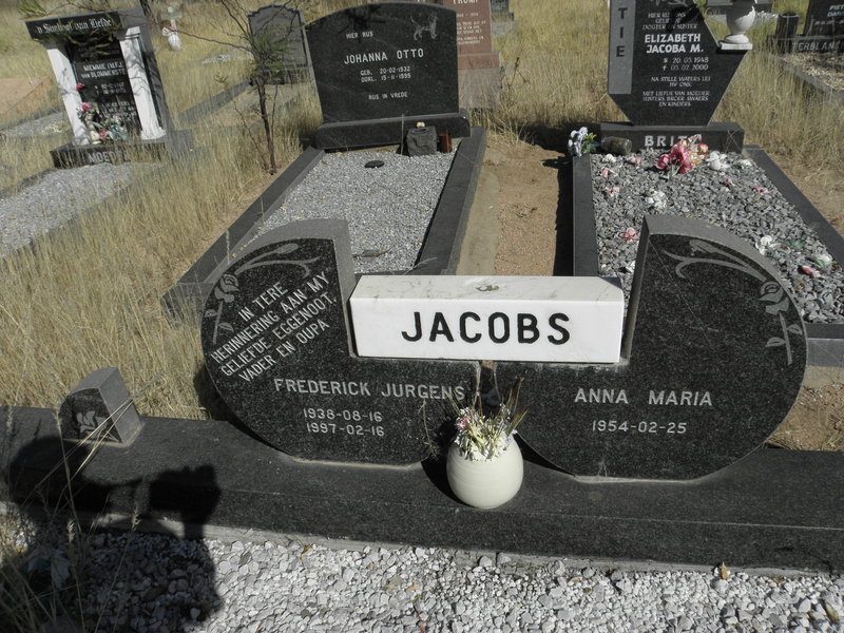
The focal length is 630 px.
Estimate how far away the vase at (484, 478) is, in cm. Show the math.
Edges: (446, 473), (524, 473)
Real span ≈ 16.4 cm
Span in pixels = 524 - 446 = 78 px
Distance = focal length · real span / span in pixels = 630 · 16.4 / 78 = 132.5 cm
